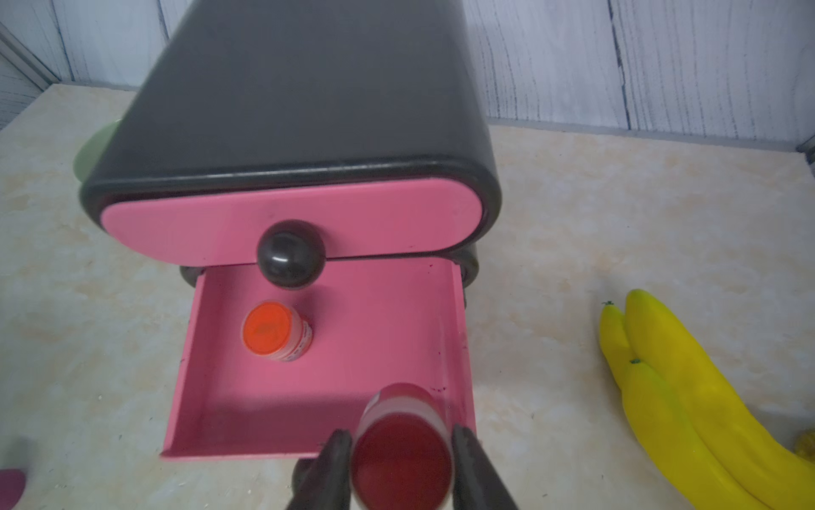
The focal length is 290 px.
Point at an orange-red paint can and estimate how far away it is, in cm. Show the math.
Position in the image: (271, 331)
Endpoints: (246, 318), (307, 347)
Size in pixels = sqrt((307 - 246)^2 + (347 - 318)^2) = 68 px
Real size: about 4.0 cm
Distance = focal length * real size / size in pixels = 290 * 4.0 / 68 = 17.1 cm
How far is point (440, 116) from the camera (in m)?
0.122
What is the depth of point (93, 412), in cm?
25.5
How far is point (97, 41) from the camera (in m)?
0.444
